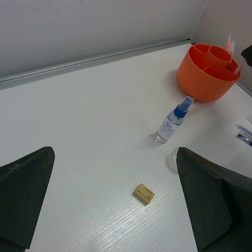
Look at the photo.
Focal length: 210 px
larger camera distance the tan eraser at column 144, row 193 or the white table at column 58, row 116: the white table
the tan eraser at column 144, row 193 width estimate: 3.5 cm
